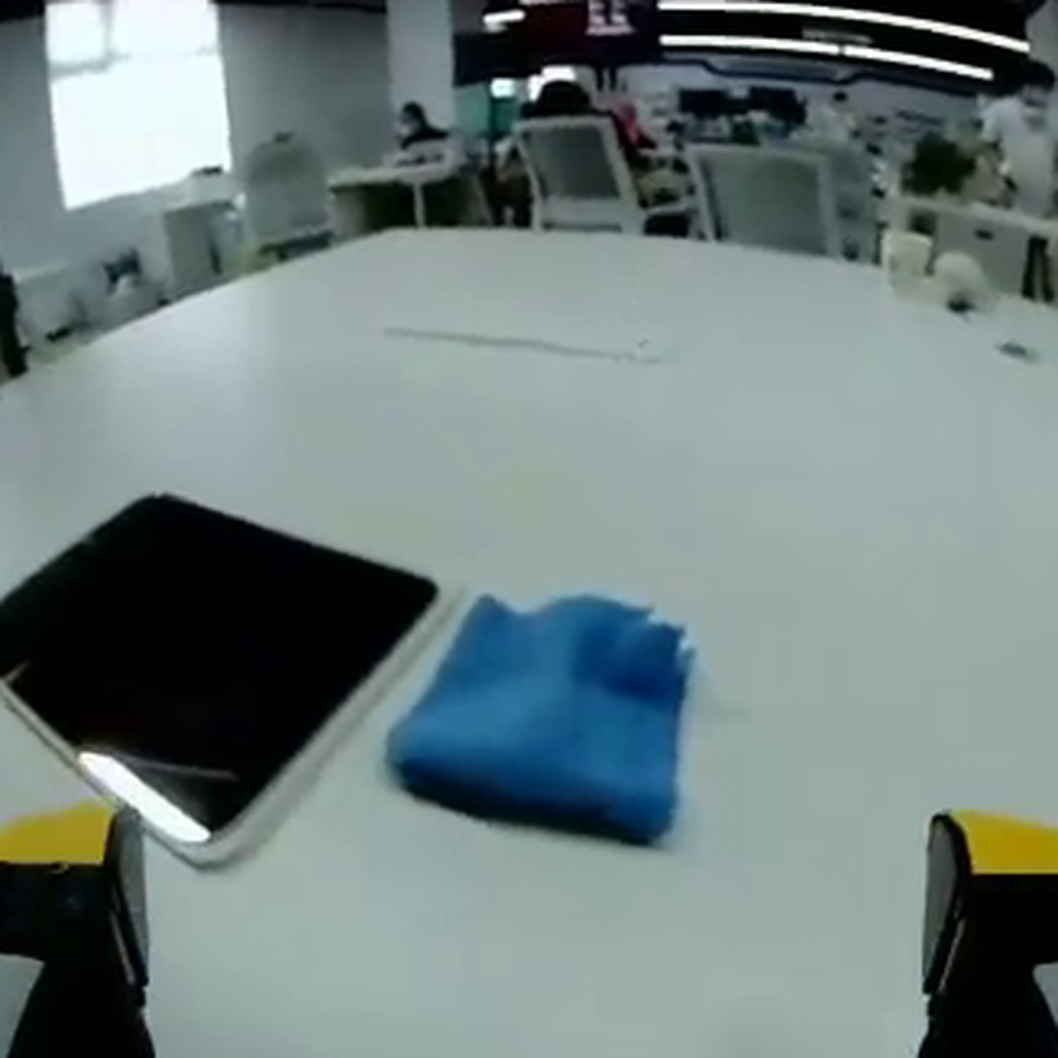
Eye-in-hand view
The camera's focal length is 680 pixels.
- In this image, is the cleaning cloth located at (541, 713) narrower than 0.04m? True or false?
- False.
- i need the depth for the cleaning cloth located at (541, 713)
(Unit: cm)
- Its depth is about 21.6cm.
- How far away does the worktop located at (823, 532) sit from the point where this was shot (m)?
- 0.327m.
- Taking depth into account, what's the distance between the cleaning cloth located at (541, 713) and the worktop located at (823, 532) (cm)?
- 19.6cm
